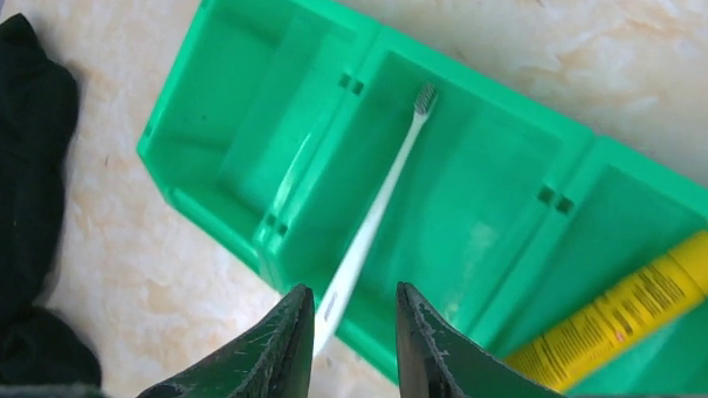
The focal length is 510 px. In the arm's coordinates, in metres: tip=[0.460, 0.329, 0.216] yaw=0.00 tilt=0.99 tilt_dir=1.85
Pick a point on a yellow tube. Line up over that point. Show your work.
Yellow tube: pixel (689, 273)
Where the gripper would land: (472, 272)
Gap right in the picture ≈ 0.114 m
Gap up in the picture ≈ 0.002 m
Picture right, in the arm's axes = (cos(yaw), sin(yaw)) = (cos(0.00), sin(0.00)) = (1.000, 0.000)
Picture up, in the arm's axes = (-sin(yaw), cos(yaw)) = (0.000, 1.000)
Move = gap right · picture right + gap up · picture up = 0.114 · (1.000, 0.000) + 0.002 · (0.000, 1.000) = (0.114, 0.002) m
New position = tip + move = (0.460, 0.329) + (0.114, 0.002) = (0.574, 0.331) m
Length of the move = √(0.114² + 0.002²) = 0.114 m
Already lined up (within 0.02 m)? 0.114 ≥ 0.02, so no
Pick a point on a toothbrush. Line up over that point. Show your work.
Toothbrush: pixel (348, 272)
Where the gripper would land: (472, 272)
Gap right in the picture ≈ -0.067 m
Gap up in the picture ≈ 0.000 m
Picture right, in the arm's axes = (cos(yaw), sin(yaw)) = (cos(0.00), sin(0.00)) = (1.000, 0.000)
Picture up, in the arm's axes = (-sin(yaw), cos(yaw)) = (0.000, 1.000)
Move = gap right · picture right + gap up · picture up = -0.067 · (1.000, 0.000) + 0.000 · (0.000, 1.000) = (-0.067, 0.000) m
New position = tip + move = (0.460, 0.329) + (-0.067, 0.000) = (0.393, 0.329) m
Length of the move = √((-0.067)² + 0.000²) = 0.067 m
Already lined up (within 0.02 m)? 0.067 ≥ 0.02, so no
